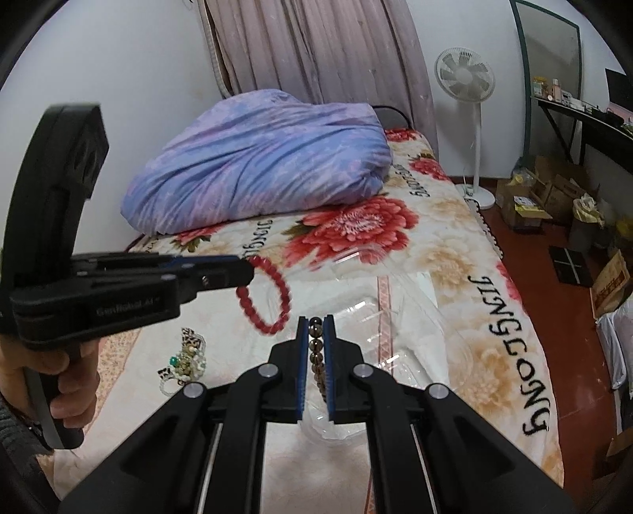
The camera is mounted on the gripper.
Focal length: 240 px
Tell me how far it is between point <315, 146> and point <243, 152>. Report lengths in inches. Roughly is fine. 9 inches
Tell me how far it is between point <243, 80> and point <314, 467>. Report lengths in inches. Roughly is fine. 71 inches
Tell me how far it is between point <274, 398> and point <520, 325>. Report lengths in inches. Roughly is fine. 14 inches
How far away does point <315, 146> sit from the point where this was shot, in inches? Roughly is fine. 22 inches
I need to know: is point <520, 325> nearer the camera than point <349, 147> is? Yes
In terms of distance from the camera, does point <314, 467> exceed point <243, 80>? No
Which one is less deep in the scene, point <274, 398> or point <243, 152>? Point <274, 398>
